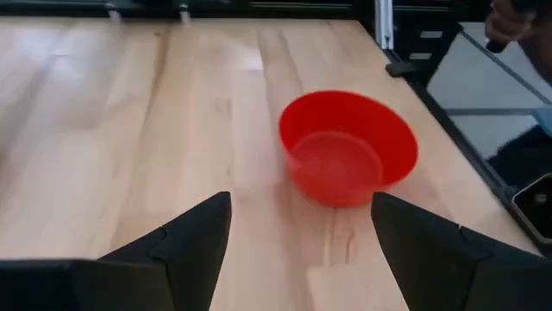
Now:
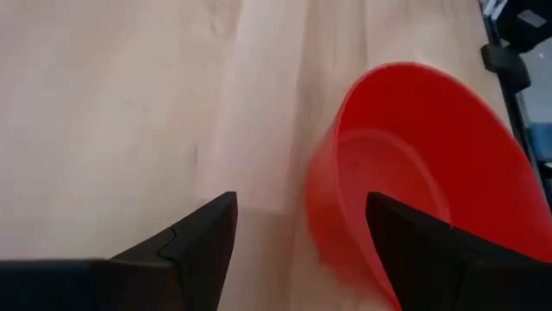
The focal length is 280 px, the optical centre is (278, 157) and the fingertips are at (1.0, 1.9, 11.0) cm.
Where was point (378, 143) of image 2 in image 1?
[326, 138]
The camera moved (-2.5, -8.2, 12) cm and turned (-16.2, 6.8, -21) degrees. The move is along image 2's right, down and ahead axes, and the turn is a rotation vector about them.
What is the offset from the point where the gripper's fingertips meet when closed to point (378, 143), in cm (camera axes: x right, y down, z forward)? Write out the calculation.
Match in image 1: (326, 138)
Lens distortion: small
Without the rotation = (326, 138) rotated by (16.2, -6.8, 21) degrees = (313, 71)
Parallax in y = 71 - 143 = -72 px
Pixels from centre = 71 - 157 = -86 px
Depth = (focal length · move down - pixels from centre · move ahead) / parallax = (280 · (-8.2) - (-86) · 12) / (-72) = (-2296 - (-1032)) / (-72) = -1264 / (-72) = 17.6 cm
Right of the camera = (x - centre x) · depth / focal length = (378 - 278) · 17.6 / 280 = 6.3 cm
Down from the camera = (y - centre y) · depth / focal length = (143 - 157) · 17.6 / 280 = -0.9 cm
From the fingertips = (right, down, depth) - fingertips = (6.3, -0.9, 17.6) - (1.0, 1.9, 11.0) = (5.3, -2.8, 6.6) cm
Between the fingers? no
